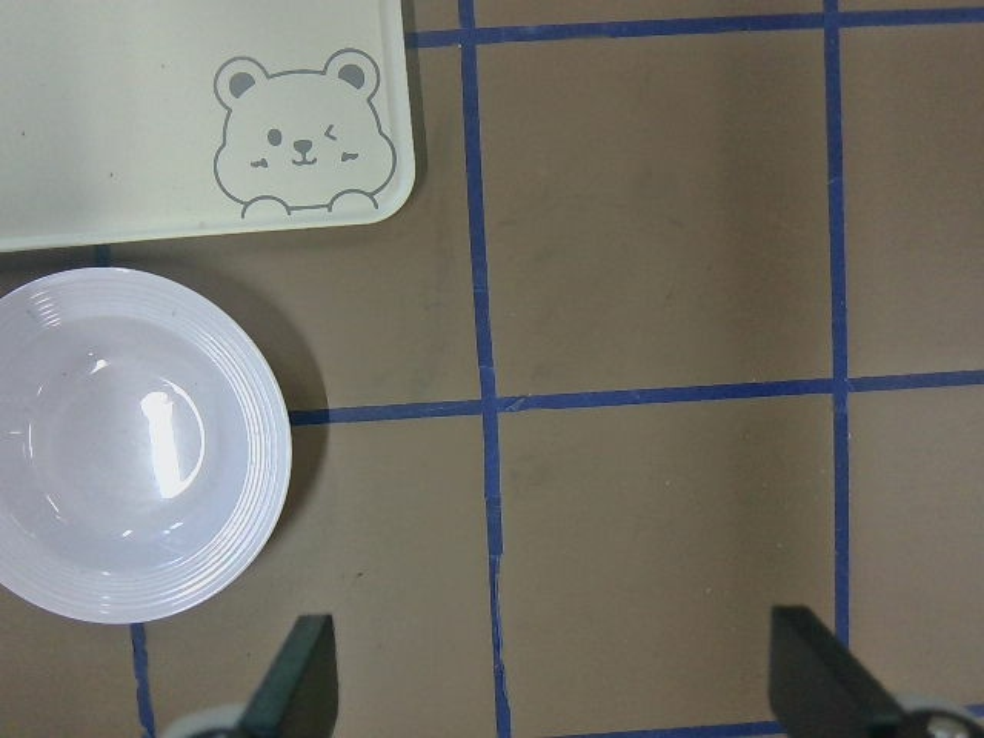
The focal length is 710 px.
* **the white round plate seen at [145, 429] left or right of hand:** Left
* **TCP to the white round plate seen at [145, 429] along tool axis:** 30.9 cm
